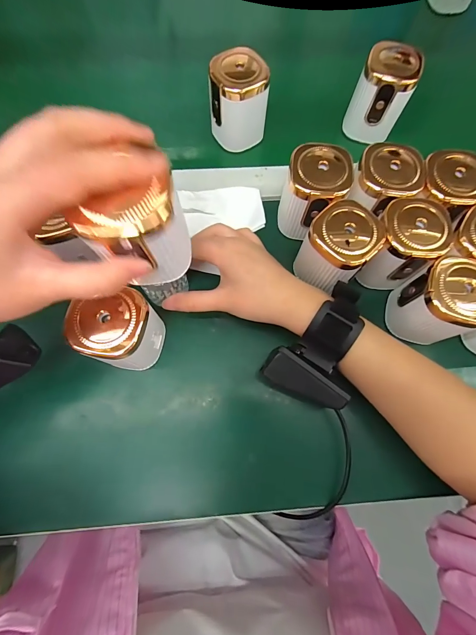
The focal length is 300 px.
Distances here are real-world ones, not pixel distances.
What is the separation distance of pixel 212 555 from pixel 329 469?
5.78 inches

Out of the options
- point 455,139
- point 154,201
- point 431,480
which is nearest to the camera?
point 154,201

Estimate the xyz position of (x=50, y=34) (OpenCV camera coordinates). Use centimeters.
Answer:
(-34.4, -51.8, 55.9)

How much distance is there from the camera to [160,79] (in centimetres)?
67.4

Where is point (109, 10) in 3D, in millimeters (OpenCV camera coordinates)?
(-239, -572, 569)

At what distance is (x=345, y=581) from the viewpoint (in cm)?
27.5

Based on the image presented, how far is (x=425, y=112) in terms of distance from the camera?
1.08 m

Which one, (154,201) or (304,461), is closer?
(154,201)

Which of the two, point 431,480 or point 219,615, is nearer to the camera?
point 219,615

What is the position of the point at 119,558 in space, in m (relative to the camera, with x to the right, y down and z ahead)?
(-0.101, 0.205, 0.259)

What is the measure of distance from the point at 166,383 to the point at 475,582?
9.79 inches

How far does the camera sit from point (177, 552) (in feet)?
0.97

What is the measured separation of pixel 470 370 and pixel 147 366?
0.30 m

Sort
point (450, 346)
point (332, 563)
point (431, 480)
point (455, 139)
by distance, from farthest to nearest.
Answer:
point (455, 139), point (332, 563), point (450, 346), point (431, 480)

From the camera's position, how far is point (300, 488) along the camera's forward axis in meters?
0.26

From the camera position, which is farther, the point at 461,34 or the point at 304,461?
the point at 461,34

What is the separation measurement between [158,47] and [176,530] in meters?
0.85

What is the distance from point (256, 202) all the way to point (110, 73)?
578mm

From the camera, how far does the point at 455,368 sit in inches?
11.24

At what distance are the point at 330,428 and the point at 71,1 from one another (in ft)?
2.64

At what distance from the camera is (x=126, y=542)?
0.28 m

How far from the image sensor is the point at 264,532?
1.155 ft

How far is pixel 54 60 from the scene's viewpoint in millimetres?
588
